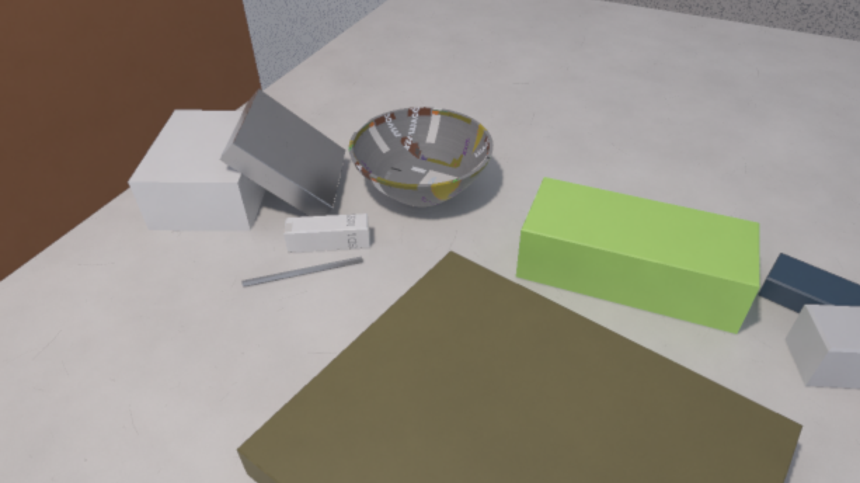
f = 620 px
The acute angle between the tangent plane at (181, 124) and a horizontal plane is 0°.
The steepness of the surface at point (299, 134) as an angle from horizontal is 42°.
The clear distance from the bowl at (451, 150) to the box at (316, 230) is 18mm.
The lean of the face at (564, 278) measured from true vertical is 0°.
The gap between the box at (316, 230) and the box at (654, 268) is 96mm.
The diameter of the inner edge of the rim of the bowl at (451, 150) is 93mm.
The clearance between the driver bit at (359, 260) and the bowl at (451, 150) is 45mm.
